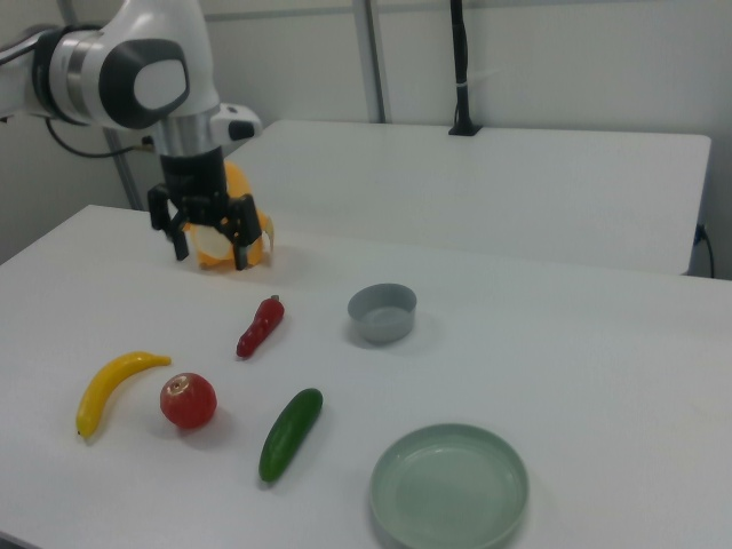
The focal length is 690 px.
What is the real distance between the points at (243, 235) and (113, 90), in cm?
25.2
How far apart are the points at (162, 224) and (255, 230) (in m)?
0.133
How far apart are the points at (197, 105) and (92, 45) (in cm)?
13.3
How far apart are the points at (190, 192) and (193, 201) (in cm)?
3.8
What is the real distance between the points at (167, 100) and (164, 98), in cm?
0.5
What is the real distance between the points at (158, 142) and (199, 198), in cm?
9.2
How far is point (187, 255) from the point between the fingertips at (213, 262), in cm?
4.4
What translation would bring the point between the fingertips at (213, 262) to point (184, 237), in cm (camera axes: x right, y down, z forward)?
-4.0, -3.4, 0.6
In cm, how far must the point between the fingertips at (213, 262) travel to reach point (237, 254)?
5.6
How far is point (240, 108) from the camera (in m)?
0.871
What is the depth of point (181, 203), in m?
0.892
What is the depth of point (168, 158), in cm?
84.5
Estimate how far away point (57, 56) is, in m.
0.708
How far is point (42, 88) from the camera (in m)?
0.723
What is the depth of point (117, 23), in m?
0.717
